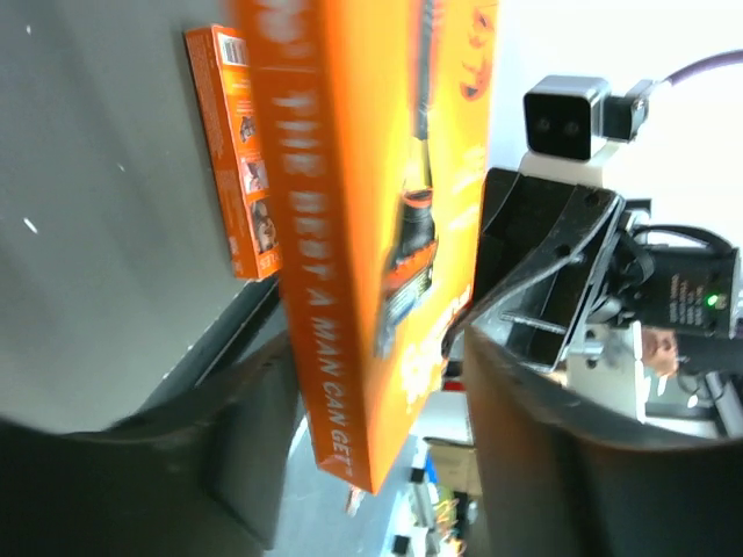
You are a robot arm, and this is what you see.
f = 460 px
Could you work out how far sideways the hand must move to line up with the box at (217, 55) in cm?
10.7 to the left
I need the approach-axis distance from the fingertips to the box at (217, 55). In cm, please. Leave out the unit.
21.7
